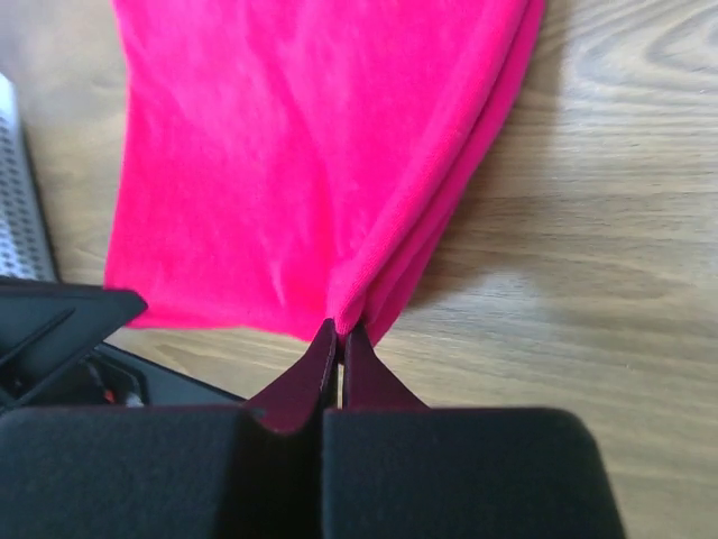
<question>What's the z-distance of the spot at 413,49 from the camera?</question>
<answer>In camera coordinates, the spot at 413,49 has a depth of 169 mm.</answer>
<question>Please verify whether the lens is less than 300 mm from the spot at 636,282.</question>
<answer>Yes.</answer>
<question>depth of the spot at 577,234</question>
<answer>Seen from the camera, the spot at 577,234 lies at a depth of 157 mm.</answer>
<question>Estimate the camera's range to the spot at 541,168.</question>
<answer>The camera is separated from the spot at 541,168 by 159 mm.</answer>
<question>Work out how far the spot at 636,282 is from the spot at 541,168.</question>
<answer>The vector from the spot at 636,282 to the spot at 541,168 has a length of 51 mm.</answer>
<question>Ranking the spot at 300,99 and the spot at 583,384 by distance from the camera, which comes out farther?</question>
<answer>Looking at the spot at 300,99 and the spot at 583,384, the one further back is the spot at 300,99.</answer>
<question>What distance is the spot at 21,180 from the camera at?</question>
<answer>The camera sees the spot at 21,180 at a depth of 464 mm.</answer>
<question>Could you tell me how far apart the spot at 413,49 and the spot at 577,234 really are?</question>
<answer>The distance from the spot at 413,49 to the spot at 577,234 is 93 mm.</answer>
